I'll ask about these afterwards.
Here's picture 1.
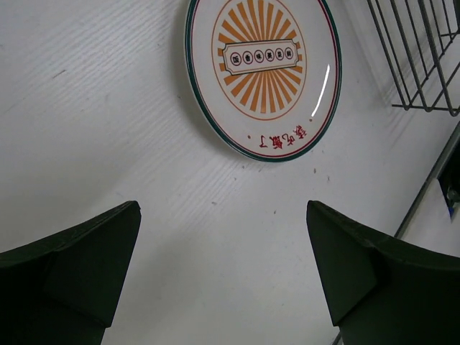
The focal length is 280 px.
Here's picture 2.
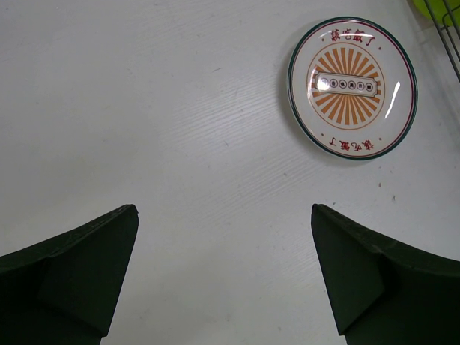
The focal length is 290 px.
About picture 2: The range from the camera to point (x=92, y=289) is 0.104 metres.
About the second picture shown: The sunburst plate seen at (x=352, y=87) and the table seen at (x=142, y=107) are 0.259 metres apart.
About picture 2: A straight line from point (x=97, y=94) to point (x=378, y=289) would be 0.322 metres long.
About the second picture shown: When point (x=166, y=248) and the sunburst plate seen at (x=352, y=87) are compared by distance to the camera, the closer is point (x=166, y=248).
